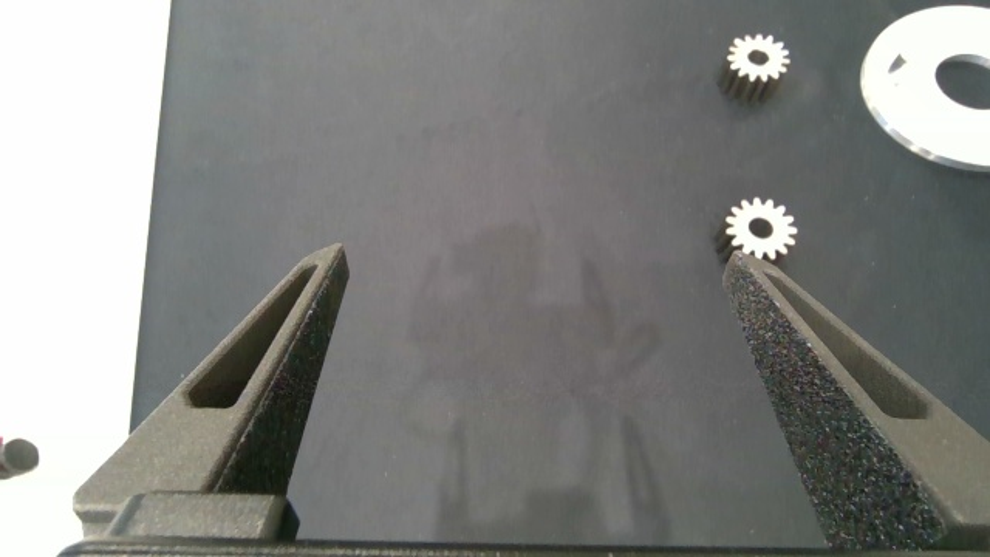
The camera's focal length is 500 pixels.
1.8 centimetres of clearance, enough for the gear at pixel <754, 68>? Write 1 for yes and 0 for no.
0

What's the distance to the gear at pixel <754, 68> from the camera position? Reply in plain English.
35.2 centimetres from the camera.

